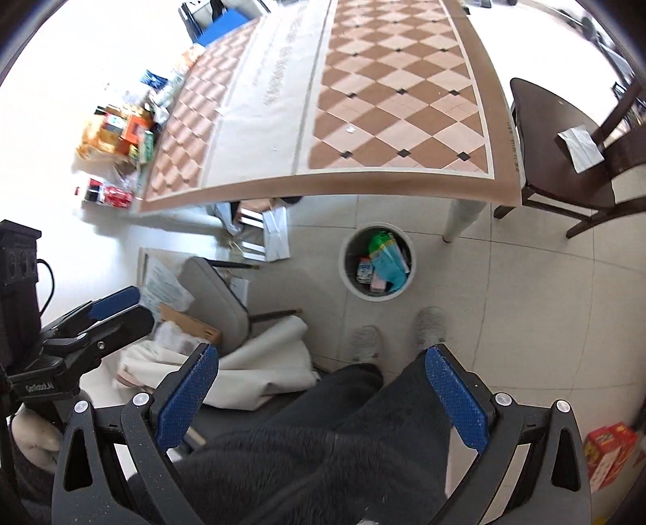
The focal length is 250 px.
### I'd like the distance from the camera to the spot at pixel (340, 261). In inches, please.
32.3 inches

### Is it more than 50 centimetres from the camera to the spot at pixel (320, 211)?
yes

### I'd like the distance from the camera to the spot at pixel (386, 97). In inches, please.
12.3 inches

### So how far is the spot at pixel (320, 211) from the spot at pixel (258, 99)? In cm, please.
73.8 centimetres

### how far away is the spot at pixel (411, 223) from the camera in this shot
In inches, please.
38.1 inches

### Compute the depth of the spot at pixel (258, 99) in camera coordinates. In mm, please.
415 millimetres

